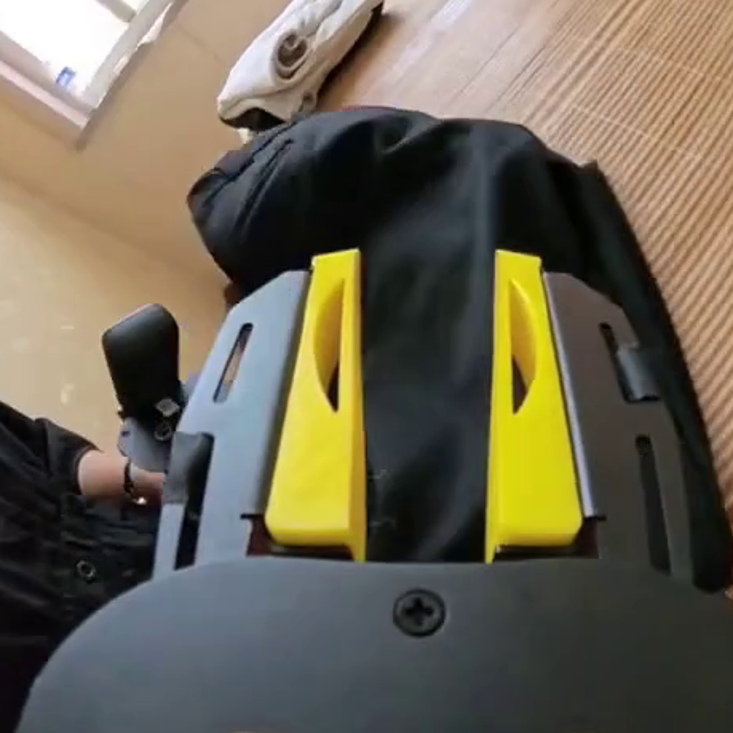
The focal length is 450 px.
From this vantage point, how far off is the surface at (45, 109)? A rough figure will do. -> About 115 centimeters.
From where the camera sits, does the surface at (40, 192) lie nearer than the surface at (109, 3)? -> No.
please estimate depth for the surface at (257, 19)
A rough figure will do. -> About 118 centimeters.
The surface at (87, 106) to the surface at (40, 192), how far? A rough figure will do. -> About 37 centimeters.
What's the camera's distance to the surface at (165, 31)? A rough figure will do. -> About 111 centimeters.
